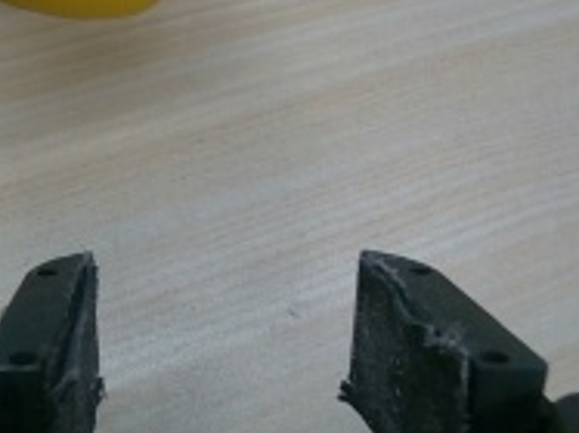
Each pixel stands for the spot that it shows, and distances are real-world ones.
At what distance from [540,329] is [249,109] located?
0.271ft

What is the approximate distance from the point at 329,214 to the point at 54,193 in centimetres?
6.3

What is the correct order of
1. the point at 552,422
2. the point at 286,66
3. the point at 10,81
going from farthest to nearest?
the point at 286,66
the point at 10,81
the point at 552,422

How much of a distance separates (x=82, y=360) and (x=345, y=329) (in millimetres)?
73

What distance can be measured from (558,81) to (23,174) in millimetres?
141

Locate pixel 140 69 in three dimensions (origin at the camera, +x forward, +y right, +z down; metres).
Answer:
(0.167, -0.038, -0.037)

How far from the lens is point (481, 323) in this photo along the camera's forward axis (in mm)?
81

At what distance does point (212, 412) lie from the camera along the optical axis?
5.08 inches

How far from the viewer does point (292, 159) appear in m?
0.16

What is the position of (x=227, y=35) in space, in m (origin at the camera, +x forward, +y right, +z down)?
(0.179, -0.017, -0.047)

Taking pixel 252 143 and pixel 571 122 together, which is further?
pixel 571 122

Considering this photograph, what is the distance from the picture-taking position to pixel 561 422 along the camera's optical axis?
0.07 meters

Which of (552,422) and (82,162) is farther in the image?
(82,162)

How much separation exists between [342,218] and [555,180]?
0.183 ft

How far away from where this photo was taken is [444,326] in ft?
0.26

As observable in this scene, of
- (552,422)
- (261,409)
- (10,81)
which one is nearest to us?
(552,422)

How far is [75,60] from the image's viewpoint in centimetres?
16.4

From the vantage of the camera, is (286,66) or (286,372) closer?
(286,372)

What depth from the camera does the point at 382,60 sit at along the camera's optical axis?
18.5 centimetres

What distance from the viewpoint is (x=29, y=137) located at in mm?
150

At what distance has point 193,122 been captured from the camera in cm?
16.3

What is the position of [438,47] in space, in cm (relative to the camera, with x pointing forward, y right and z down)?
(19.2, 3.8, -4.5)

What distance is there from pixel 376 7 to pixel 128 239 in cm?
9.9
